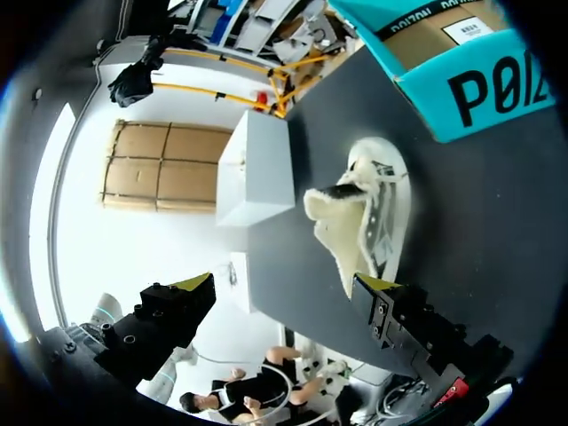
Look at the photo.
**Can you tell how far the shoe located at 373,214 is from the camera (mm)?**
209 millimeters.

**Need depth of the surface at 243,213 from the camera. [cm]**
55 centimeters.

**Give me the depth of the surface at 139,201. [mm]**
1140 millimeters.

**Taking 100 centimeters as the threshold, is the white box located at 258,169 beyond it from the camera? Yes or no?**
No.

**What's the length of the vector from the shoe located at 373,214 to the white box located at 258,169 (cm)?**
33 centimeters.

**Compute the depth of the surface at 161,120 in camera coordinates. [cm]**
139 centimeters.

